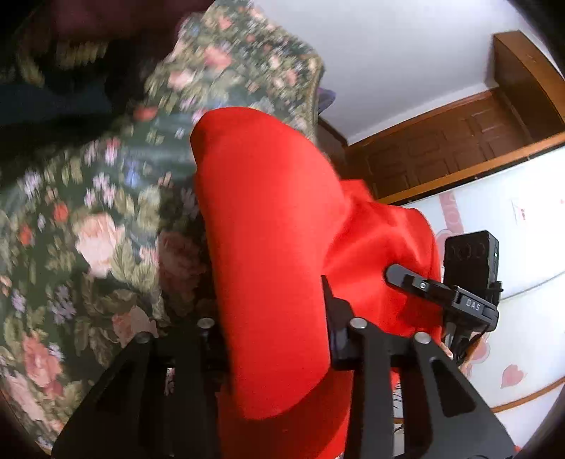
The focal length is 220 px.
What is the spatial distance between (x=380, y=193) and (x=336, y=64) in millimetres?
1199

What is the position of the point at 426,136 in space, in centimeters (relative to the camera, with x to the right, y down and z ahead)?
(131.8, -84.0, 153.6)

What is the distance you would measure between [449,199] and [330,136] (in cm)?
139.6

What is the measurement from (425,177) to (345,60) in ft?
3.787

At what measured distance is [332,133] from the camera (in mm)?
2072

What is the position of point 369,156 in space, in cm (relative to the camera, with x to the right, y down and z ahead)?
(87.2, -72.2, 197.3)

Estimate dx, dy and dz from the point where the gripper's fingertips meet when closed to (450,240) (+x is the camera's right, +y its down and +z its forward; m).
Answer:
(0.188, -0.021, 0.059)

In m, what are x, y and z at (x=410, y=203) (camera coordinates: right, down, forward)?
(0.754, -0.148, 1.114)

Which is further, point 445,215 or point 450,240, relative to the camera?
point 445,215

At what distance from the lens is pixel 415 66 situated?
1.121 meters

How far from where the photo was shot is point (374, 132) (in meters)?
1.944

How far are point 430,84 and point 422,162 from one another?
0.775 metres

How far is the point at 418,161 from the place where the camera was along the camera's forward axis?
1597 millimetres

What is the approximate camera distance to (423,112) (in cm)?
155.0

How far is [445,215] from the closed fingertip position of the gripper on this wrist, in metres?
1.223

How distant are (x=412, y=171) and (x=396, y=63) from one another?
951 millimetres

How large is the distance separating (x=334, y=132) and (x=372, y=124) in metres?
0.437

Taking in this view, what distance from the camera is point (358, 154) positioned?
2064 mm

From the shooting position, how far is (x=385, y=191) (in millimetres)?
1823

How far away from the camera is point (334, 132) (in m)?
2.069

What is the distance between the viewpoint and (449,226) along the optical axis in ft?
3.053
